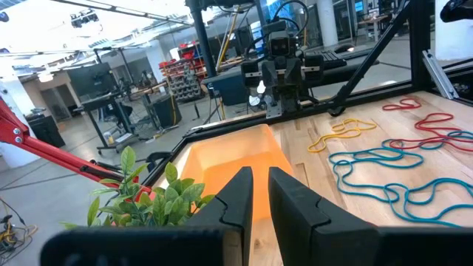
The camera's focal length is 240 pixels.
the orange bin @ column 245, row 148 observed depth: 0.474 m
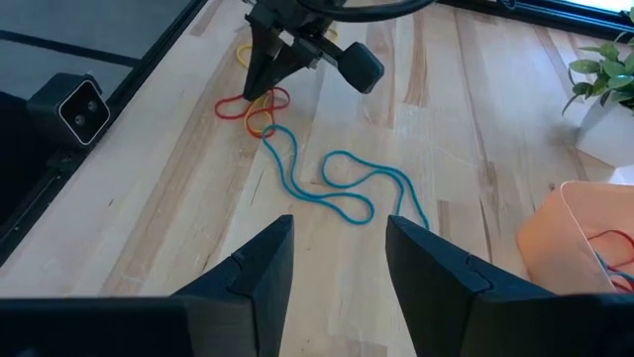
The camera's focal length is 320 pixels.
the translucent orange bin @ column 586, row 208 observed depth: 0.277 m
